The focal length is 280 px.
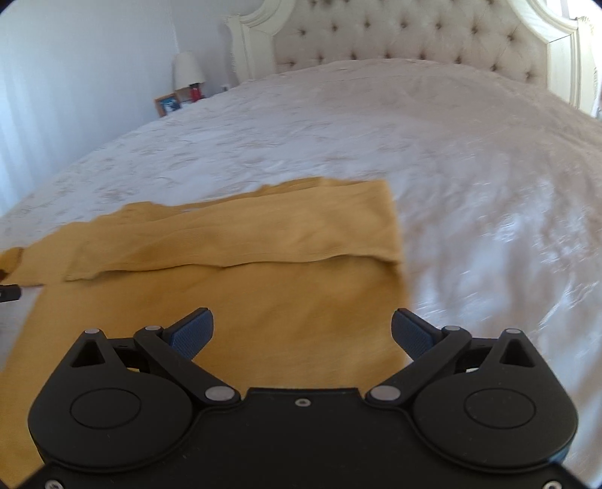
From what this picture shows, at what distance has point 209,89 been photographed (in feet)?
4.90

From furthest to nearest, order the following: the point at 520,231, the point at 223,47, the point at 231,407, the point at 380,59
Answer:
the point at 223,47 > the point at 380,59 > the point at 520,231 > the point at 231,407

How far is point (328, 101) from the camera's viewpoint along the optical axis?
72.1 centimetres

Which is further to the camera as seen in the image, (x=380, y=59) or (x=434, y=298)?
(x=380, y=59)

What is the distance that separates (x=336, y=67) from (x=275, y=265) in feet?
3.28

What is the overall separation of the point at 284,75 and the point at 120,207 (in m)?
0.92

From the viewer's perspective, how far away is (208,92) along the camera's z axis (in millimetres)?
1512

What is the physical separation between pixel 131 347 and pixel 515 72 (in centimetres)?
130.4

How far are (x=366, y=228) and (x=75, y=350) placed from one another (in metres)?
0.23

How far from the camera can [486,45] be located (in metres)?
0.70

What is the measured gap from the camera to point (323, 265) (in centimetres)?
21.6

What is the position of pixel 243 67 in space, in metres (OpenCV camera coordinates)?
(-0.323, -0.966, 1.263)

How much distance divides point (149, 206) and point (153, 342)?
0.33 metres

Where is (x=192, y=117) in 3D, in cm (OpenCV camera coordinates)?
(-37.2, -43.4, 81.5)

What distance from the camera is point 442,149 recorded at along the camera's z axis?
38.2cm

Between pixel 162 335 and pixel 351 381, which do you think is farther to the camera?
pixel 351 381

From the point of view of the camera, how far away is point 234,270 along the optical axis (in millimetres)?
223

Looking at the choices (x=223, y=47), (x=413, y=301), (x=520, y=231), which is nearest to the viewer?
(x=413, y=301)

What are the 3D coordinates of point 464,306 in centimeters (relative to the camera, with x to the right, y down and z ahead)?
(11.1, 4.1, 17.0)

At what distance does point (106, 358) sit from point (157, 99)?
1.85 metres

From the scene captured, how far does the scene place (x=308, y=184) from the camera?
327 millimetres

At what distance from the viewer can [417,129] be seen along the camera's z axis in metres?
0.47
